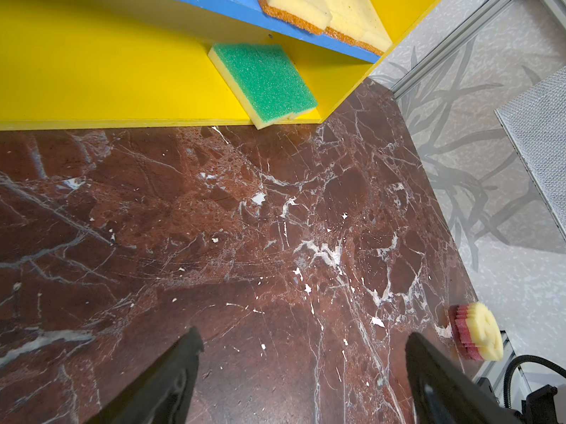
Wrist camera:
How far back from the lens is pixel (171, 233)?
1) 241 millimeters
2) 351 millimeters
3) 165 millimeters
1
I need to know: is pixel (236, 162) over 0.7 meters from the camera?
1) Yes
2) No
2
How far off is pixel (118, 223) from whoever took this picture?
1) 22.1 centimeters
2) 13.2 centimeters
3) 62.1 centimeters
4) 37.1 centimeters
1
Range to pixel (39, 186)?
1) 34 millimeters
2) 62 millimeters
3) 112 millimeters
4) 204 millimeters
4
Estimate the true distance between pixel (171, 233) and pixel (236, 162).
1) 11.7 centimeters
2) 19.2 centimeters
1
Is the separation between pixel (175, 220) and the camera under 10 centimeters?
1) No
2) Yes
1
